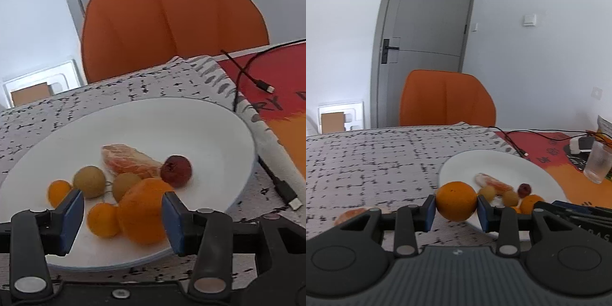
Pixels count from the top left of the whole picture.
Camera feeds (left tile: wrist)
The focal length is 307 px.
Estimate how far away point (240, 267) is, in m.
0.153
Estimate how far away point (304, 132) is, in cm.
25.5
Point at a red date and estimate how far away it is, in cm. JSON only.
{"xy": [177, 169], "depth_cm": 22.0}
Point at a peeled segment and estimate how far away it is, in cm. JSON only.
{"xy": [130, 160], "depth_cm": 24.9}
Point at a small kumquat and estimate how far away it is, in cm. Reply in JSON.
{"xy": [104, 219], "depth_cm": 19.6}
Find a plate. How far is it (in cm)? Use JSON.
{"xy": [218, 137], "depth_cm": 23.9}
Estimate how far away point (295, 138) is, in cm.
25.2
